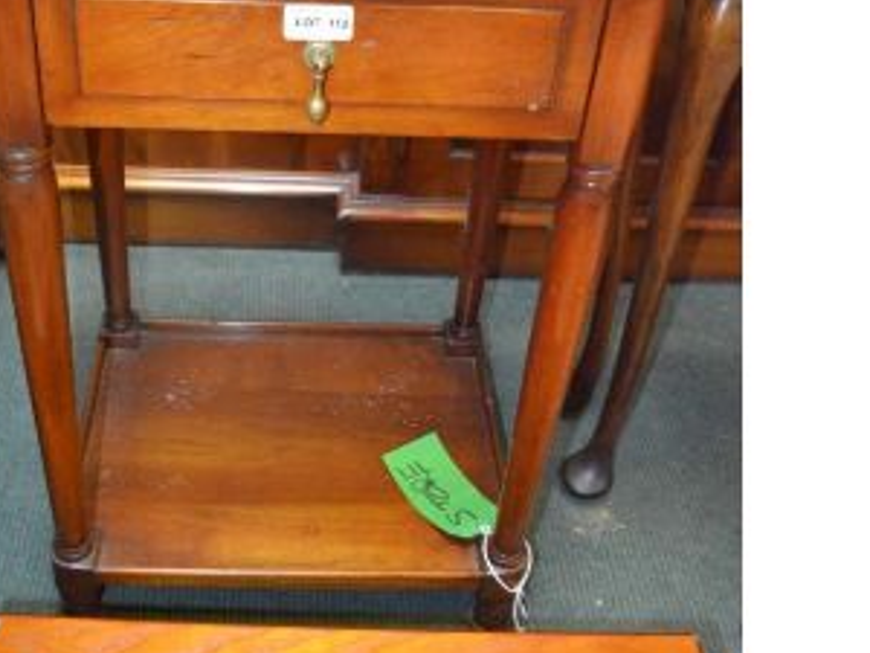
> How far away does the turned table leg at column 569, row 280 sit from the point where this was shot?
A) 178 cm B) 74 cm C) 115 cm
C)
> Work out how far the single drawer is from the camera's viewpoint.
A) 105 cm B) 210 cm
A)
